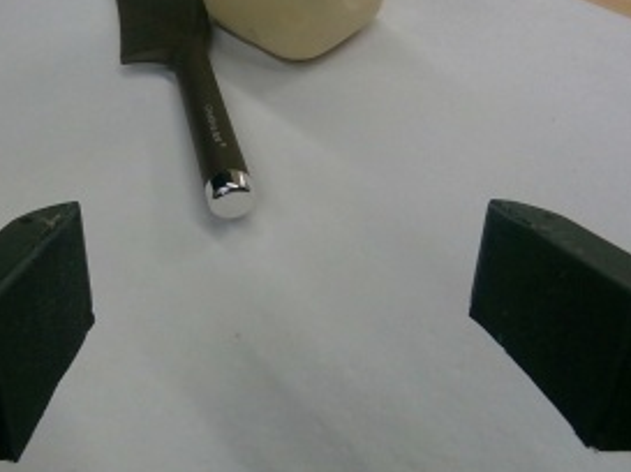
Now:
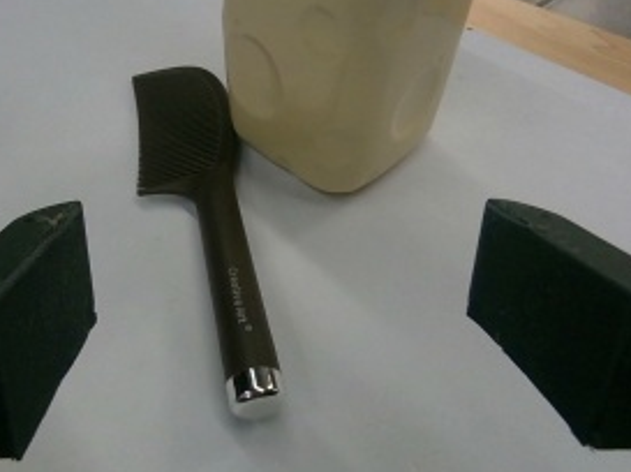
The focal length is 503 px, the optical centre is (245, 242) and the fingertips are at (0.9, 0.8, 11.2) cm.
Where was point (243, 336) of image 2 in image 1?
[218, 151]
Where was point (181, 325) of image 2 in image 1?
[164, 159]
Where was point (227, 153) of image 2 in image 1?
[201, 30]
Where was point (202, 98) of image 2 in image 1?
out of view
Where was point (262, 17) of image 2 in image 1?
out of view
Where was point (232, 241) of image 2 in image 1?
[207, 86]
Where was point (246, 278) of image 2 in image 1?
[220, 113]
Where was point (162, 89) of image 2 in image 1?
out of view
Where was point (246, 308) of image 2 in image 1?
[220, 132]
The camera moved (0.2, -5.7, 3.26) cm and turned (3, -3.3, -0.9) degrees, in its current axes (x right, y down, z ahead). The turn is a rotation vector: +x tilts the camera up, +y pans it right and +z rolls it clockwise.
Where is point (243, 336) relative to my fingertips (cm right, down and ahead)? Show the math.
Match in image 1: (218, 151)
Lens distortion: small
With the camera's turn undone = (218, 151) rotated by (-3, 3.3, 0.9) degrees = (248, 178)
Disparity in y = 178 - 336 = -158 px
Pixels from centre = 178 - 242 = -64 px
Depth = (focal length * move down - pixels from centre * move ahead) / disparity = (503 * (-5.7) - (-64) * 3.26) / (-158) = (-2867.1 - (-208.64)) / (-158) = -2658.46 / (-158) = 16.8 cm
Right of the camera = (x - centre x) * depth / focal length = (243 - 245) * 16.8 / 503 = -0.1 cm
Down from the camera = (y - centre y) * depth / focal length = (336 - 242) * 16.8 / 503 = 3.1 cm
Offset = (right, down, depth) - fingertips = (-0.1, 3.1, 16.8) - (0.9, 0.8, 11.2) = (-1.0, 2.3, 5.6) cm
Is that point where the fingertips would close? no
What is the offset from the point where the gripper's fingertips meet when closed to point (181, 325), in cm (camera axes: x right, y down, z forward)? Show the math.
Match in image 1: (164, 159)
Lens distortion: small
With the camera's turn undone = (164, 159) rotated by (-3, 3.3, 0.9) degrees = (195, 185)
Disparity in y = 185 - 325 = -140 px
Pixels from centre = 185 - 242 = -57 px
Depth = (focal length * move down - pixels from centre * move ahead) / disparity = (503 * (-5.7) - (-57) * 3.26) / (-140) = (-2867.1 - (-185.82)) / (-140) = -2681.28 / (-140) = 19.2 cm
Right of the camera = (x - centre x) * depth / focal length = (181 - 245) * 19.2 / 503 = -2.4 cm
Down from the camera = (y - centre y) * depth / focal length = (325 - 242) * 19.2 / 503 = 3.2 cm
Offset = (right, down, depth) - fingertips = (-2.4, 3.2, 19.2) - (0.9, 0.8, 11.2) = (-3.3, 2.4, 8.0) cm
Is that point where the fingertips would close? no
